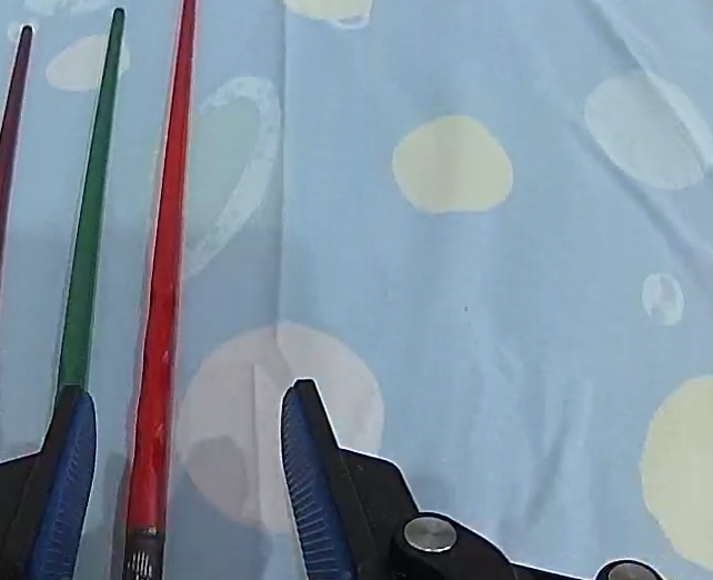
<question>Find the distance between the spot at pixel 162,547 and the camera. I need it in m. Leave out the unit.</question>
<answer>0.131</answer>
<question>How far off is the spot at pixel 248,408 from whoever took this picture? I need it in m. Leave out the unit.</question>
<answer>0.150</answer>
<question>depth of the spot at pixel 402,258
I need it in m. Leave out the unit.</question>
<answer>0.171</answer>
